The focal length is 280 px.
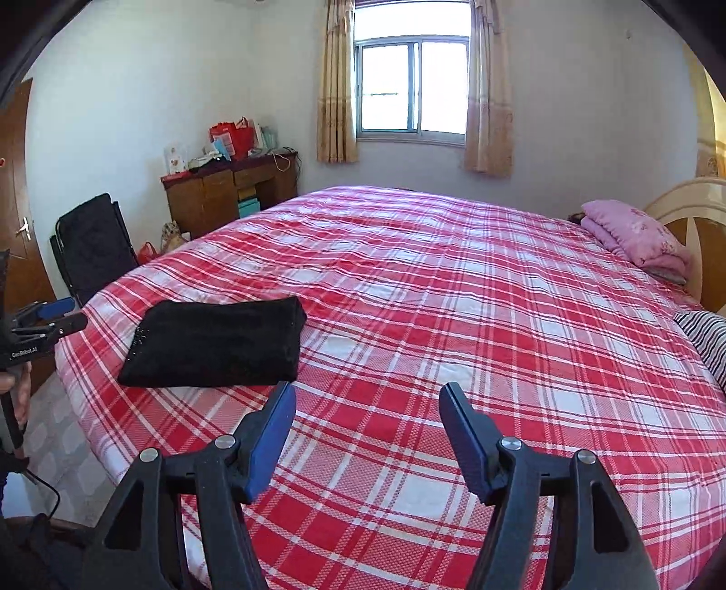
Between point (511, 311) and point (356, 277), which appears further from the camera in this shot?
point (356, 277)

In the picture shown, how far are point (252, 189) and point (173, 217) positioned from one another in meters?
0.755

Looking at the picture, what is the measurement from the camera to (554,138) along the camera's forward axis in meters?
1.441

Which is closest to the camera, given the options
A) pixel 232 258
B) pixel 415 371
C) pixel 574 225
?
pixel 415 371

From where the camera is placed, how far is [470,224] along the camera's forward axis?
0.902 meters

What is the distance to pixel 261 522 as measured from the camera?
19.0 centimetres

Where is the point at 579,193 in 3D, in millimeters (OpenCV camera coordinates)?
(1678, -937, 1555)

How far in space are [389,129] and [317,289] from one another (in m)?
2.170

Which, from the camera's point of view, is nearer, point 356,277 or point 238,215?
point 356,277

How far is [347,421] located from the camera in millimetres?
283

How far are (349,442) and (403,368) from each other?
12.5cm

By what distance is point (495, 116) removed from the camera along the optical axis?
58.57 inches

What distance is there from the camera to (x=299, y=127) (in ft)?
7.276

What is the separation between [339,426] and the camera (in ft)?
0.907

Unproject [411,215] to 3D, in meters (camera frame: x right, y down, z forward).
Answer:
(0.162, -0.341, 0.932)

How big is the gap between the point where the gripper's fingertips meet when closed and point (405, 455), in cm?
16.2

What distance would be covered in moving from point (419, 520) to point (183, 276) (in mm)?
647

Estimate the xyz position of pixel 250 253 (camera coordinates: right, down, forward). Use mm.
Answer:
(-293, -150, 659)

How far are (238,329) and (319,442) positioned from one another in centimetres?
19.6

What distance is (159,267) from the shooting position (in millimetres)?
574

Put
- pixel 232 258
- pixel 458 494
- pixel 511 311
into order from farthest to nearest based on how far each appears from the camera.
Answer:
pixel 232 258 → pixel 511 311 → pixel 458 494

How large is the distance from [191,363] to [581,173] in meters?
2.512

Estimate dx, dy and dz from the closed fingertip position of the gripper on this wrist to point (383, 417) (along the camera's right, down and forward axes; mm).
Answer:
(18, 77, 157)

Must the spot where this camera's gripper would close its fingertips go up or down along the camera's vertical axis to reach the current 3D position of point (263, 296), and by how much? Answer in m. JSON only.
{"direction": "up", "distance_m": 0.066}

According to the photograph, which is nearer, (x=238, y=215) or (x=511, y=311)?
(x=511, y=311)

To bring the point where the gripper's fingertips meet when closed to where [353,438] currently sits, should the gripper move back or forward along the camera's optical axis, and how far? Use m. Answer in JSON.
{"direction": "forward", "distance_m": 0.137}

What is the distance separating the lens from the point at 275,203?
233.2 cm
